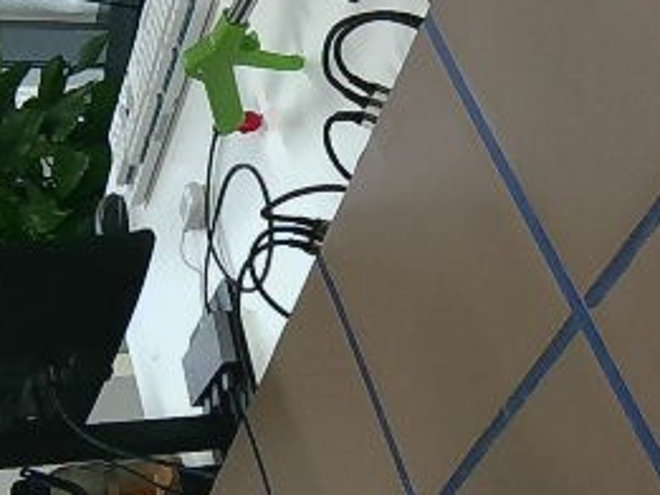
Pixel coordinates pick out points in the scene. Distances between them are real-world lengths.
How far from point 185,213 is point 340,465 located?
0.578 meters

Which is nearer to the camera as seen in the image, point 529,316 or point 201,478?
point 529,316

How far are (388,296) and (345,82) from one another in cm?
23.3

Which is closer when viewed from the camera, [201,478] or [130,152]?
[201,478]

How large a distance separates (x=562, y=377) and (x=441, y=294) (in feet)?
0.443

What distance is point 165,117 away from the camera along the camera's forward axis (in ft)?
4.873

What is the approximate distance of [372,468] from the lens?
860 mm

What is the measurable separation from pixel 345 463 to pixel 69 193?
7.451 ft

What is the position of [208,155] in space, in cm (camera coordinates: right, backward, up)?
(-14.2, -137.3, 10.8)

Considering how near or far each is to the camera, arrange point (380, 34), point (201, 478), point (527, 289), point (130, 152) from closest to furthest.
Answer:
point (527, 289) < point (380, 34) < point (201, 478) < point (130, 152)

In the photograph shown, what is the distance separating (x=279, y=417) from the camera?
1020mm

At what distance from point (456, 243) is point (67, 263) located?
1.594 ft

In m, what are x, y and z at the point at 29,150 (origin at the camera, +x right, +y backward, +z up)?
(-0.780, -3.053, 0.252)

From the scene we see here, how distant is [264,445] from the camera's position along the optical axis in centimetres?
106.3

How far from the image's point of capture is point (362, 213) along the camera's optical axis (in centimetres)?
85.5

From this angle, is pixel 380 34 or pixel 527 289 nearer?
pixel 527 289

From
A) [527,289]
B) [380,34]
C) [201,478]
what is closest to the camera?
[527,289]

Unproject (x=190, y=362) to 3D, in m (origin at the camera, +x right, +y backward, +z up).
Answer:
(-0.167, -1.411, -0.138)

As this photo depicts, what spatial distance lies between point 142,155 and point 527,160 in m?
0.973

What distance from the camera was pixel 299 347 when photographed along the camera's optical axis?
97.1cm

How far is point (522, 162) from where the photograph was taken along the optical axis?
0.666 metres

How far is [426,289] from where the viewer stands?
0.775 meters

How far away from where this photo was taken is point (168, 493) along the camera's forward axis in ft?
4.544
